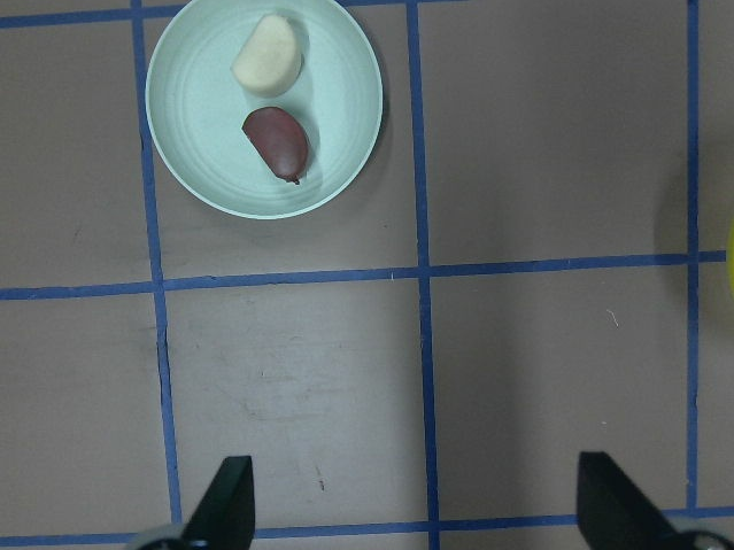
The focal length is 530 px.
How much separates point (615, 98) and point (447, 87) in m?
0.148

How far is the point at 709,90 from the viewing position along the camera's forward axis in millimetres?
461

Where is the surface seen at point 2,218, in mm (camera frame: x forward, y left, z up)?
(484, 331, 51)

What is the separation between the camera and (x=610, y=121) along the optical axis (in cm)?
46.5

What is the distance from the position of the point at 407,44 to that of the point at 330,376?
0.999 feet

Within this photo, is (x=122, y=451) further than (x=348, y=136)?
Yes

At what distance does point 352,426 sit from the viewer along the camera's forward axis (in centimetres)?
49.3

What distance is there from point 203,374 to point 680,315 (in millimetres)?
438

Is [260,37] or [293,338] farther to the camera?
[293,338]

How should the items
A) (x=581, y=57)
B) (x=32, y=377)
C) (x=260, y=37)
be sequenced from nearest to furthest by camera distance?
(x=260, y=37)
(x=581, y=57)
(x=32, y=377)

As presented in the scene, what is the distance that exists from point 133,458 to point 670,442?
0.499m

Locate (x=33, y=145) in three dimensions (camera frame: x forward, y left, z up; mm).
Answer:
(478, 299, 117)

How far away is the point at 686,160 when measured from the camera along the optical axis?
46.7 cm

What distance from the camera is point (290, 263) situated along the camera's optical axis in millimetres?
483

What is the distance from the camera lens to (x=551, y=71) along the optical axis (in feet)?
1.519

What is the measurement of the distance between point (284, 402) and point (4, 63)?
0.394 meters

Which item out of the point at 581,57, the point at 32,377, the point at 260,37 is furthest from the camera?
the point at 32,377

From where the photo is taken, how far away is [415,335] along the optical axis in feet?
1.591

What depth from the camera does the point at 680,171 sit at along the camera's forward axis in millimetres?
468

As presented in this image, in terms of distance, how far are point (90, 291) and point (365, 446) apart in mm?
291

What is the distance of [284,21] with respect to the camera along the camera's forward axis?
0.435 metres

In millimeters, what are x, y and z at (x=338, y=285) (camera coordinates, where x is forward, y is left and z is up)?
(483, 26, -9)
